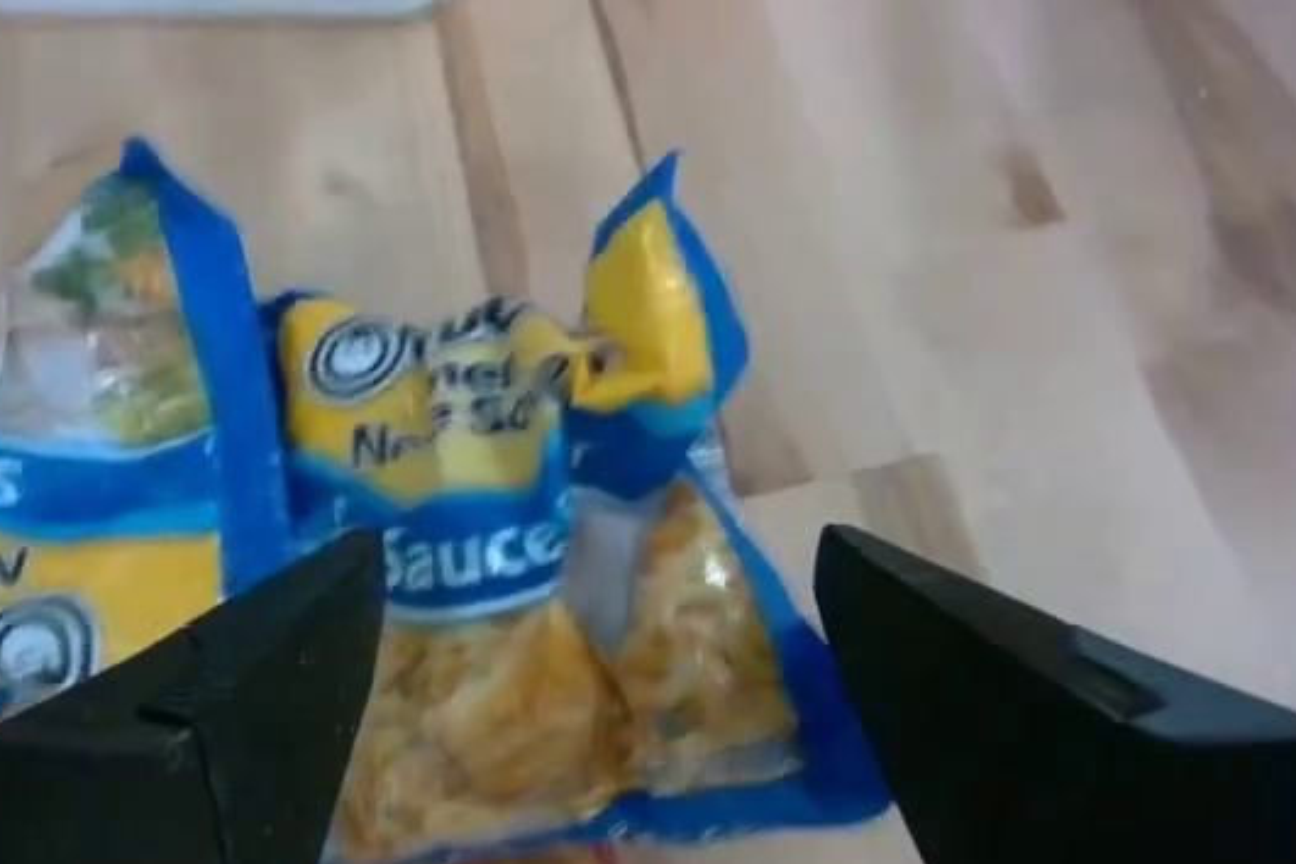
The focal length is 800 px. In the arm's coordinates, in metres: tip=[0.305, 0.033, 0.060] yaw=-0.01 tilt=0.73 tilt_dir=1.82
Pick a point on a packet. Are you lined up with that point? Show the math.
Packet: at (499, 586)
Spot straight below the gripper: (628, 580)
Gap right in the picture: about -0.018 m
Gap up in the picture: about 0.000 m
Picture right, in the arm's axes = (cos(yaw), sin(yaw)) = (cos(-0.01), sin(-0.01)) = (1.000, -0.010)
Picture up, in the arm's axes = (-sin(yaw), cos(yaw)) = (0.010, 1.000)
Move = gap right * picture right + gap up * picture up = -0.018 * (1.000, -0.010) + 0.000 * (0.010, 1.000) = (-0.018, 0.000) m
New position = tip + move = (0.305, 0.033) + (-0.018, 0.000) = (0.287, 0.033) m
Distance to move = sqrt((-0.018)^2 + 0.000^2) = 0.018 m
Lined up (within 0.02 m)? 0.018 < 0.02, so yes
